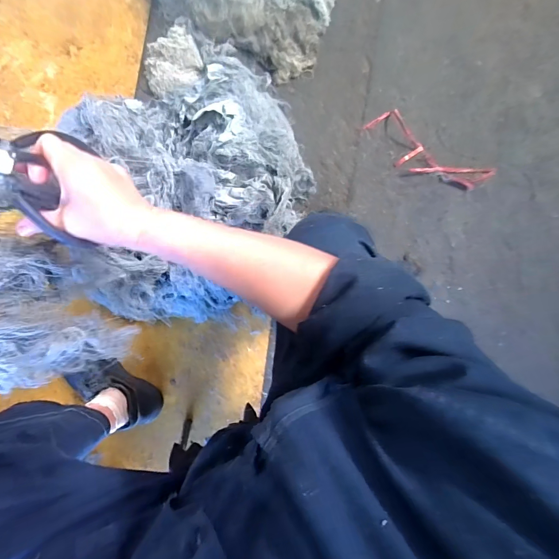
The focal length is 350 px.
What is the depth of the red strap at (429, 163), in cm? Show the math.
Edges: (369, 122), (476, 186)
Real size ≈ 31.7 cm
Size in pixels = √((476 − 369)² + (186 − 122)²) = 125 px
Distance from the camera = focal length × real size / size in pixels = 350 × 31.7 / 125 = 88.8 cm
